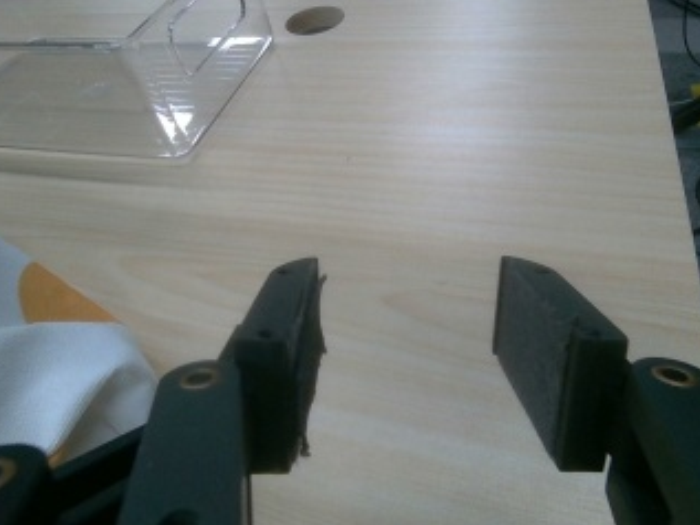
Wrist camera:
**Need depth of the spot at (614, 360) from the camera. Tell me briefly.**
The spot at (614, 360) is at a depth of 0.069m.

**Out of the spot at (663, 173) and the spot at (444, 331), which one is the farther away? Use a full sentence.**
Comparing how far the spot at (663, 173) and the spot at (444, 331) are from the camera, the farther is the spot at (663, 173).

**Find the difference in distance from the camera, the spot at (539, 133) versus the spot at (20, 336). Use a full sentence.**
How much farther the spot at (539, 133) is than the spot at (20, 336) from the camera: 0.114m.

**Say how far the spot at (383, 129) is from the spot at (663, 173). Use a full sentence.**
Going straight from the spot at (383, 129) to the spot at (663, 173) covers 0.153m.

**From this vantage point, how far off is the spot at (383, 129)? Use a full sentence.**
The z-distance from the camera to the spot at (383, 129) is 0.292m.

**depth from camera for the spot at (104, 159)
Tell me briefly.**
The camera is separated from the spot at (104, 159) by 0.320m.

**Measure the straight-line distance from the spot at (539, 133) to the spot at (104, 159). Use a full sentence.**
The distance of the spot at (539, 133) from the spot at (104, 159) is about 0.273m.

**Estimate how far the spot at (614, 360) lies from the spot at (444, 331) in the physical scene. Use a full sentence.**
The spot at (444, 331) and the spot at (614, 360) sit about 0.133m from each other.

